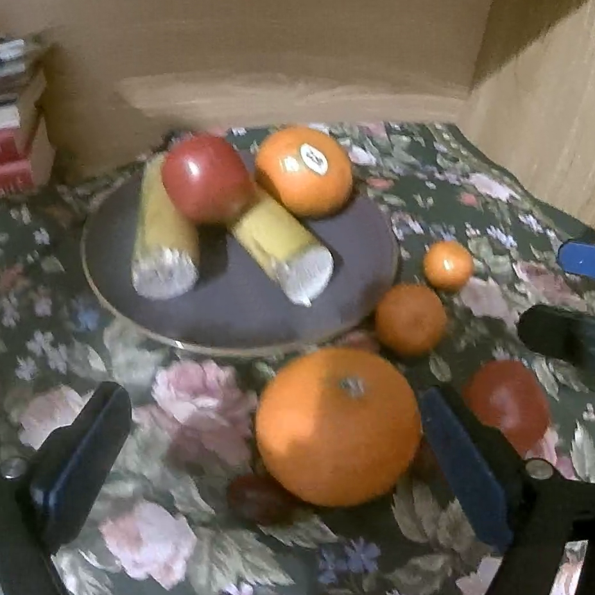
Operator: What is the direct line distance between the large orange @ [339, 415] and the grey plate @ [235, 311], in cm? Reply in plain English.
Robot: Estimated: 9.7 cm.
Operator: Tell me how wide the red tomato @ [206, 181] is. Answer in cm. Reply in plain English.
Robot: 4.3 cm, roughly.
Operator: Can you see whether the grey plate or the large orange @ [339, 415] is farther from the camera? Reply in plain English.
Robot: Looks like the grey plate.
